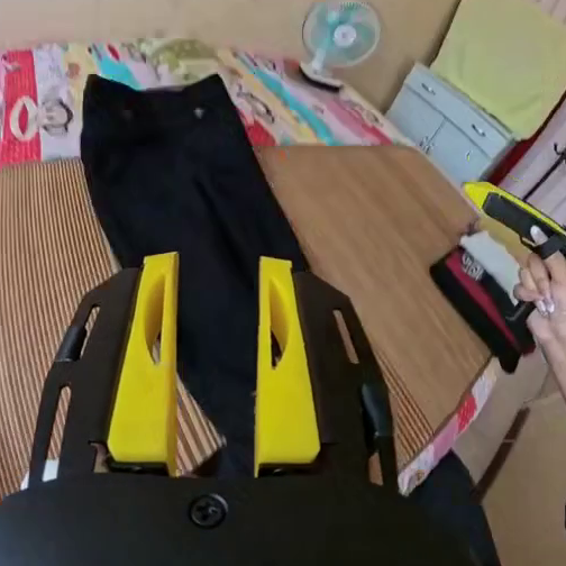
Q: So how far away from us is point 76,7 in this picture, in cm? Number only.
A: 66.3
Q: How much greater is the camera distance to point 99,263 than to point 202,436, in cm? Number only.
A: 6.1
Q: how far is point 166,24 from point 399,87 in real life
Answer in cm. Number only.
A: 158.5
